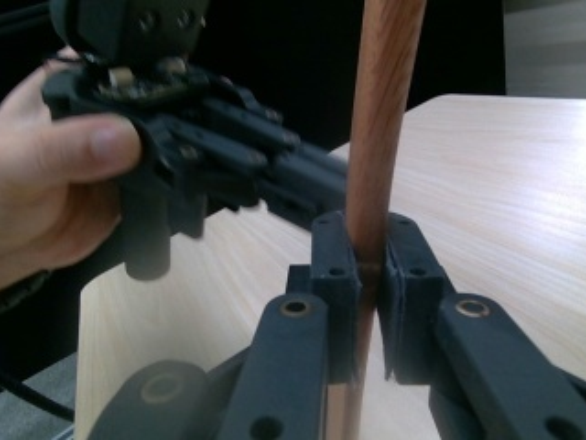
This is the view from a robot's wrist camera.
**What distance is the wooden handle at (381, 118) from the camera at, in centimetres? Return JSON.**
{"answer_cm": 7.4}

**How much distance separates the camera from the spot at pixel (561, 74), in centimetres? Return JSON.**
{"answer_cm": 130.8}

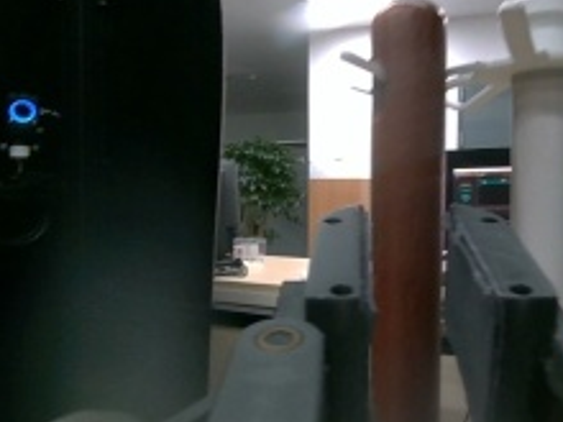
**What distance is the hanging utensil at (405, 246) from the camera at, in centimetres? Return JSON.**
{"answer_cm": 10.1}

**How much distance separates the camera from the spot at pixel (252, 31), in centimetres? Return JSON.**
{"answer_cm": 479.2}

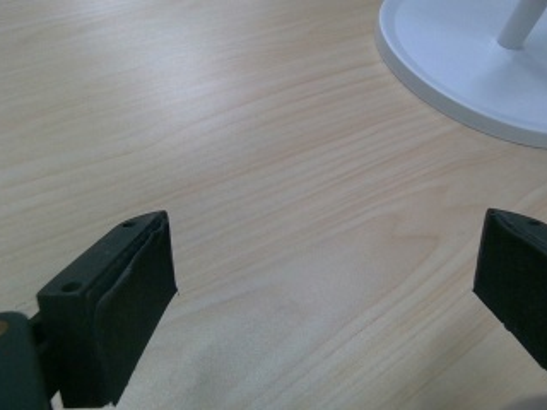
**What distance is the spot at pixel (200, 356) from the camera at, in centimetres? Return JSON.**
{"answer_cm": 14.5}

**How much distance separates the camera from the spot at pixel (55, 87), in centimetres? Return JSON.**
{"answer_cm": 22.6}

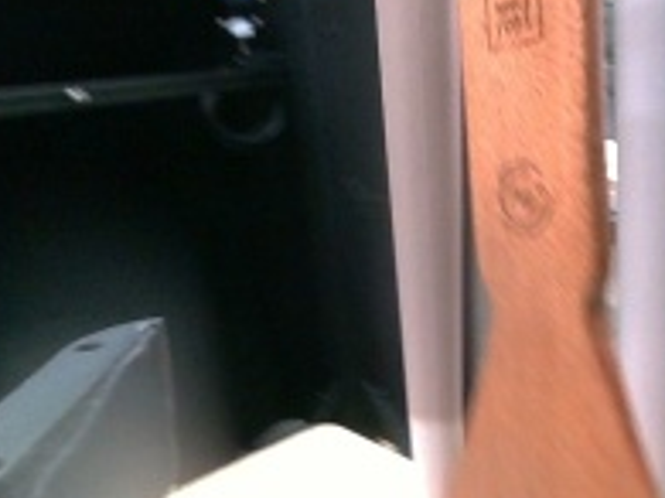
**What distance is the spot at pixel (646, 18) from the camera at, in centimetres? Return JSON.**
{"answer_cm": 13.6}

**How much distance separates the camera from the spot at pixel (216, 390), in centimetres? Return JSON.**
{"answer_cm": 159.1}

